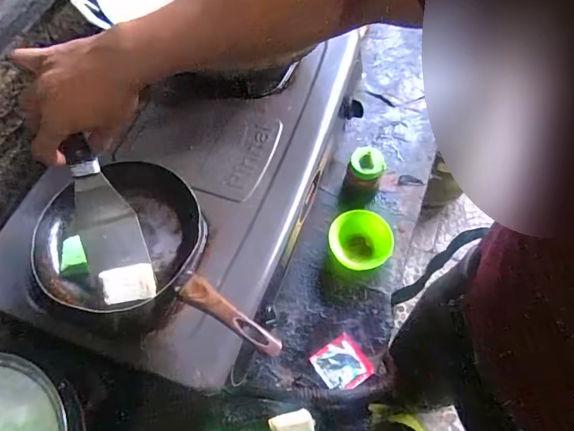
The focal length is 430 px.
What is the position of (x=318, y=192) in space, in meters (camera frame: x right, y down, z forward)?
(0.063, -0.045, 0.841)

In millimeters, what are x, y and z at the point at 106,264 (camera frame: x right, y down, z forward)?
(-248, 67, 587)

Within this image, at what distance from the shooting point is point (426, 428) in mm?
1232

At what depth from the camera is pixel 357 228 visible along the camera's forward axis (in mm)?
783

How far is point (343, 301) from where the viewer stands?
2.499ft

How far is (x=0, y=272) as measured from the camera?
615 mm

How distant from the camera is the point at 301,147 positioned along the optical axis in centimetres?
75.3

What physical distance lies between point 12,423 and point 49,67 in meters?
0.487

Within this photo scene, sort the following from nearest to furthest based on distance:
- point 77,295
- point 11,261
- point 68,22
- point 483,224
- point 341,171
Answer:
point 77,295 → point 11,261 → point 68,22 → point 341,171 → point 483,224

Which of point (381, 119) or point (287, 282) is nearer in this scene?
point (287, 282)

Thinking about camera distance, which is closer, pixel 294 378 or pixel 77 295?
pixel 77 295

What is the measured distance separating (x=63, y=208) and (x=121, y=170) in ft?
0.303

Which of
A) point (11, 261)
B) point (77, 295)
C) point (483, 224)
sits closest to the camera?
point (77, 295)

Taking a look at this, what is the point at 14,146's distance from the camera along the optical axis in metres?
0.691

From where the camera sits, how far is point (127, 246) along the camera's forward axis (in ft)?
1.955

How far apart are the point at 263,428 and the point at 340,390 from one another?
0.132 metres

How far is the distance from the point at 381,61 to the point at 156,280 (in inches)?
29.04

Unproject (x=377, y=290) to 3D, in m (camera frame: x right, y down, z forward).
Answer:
(0.163, 0.135, 0.770)

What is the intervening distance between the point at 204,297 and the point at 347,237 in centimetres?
34.9

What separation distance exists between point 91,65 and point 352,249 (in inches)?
20.86

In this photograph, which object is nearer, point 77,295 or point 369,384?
point 77,295

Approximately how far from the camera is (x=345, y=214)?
777 mm

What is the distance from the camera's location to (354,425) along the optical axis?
2.202 feet
